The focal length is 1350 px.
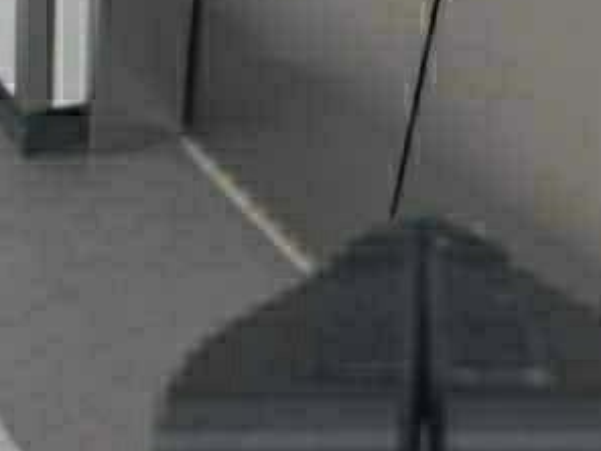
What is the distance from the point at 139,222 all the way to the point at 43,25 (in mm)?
316

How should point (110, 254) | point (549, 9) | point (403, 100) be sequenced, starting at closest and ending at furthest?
point (549, 9)
point (403, 100)
point (110, 254)

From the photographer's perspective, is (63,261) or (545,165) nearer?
(545,165)

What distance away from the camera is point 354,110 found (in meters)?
1.769

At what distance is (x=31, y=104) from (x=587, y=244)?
3.116 ft

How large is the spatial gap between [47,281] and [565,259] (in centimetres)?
74.4

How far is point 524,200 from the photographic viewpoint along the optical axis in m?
1.527

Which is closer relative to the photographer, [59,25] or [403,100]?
[403,100]

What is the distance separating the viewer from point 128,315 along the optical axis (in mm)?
1829

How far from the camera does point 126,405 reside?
1.694m

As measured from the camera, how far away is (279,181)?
197.3 centimetres

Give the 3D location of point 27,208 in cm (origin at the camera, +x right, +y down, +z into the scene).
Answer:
(-39.3, -2.6, 199.2)

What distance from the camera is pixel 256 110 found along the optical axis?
77.75 inches

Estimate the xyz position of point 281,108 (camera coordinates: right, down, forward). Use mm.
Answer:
(-27, -167, 1922)

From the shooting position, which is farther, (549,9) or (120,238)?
(120,238)

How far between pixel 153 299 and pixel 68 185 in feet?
0.939

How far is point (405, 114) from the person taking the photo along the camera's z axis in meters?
1.680

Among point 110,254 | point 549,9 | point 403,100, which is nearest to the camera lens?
point 549,9

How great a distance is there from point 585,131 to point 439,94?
0.250 meters

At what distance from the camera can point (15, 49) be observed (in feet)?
6.583

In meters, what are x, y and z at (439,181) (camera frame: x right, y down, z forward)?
(0.172, -0.055, 1.655)

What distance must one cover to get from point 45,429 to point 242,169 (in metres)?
0.567

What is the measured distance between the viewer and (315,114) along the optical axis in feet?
6.070
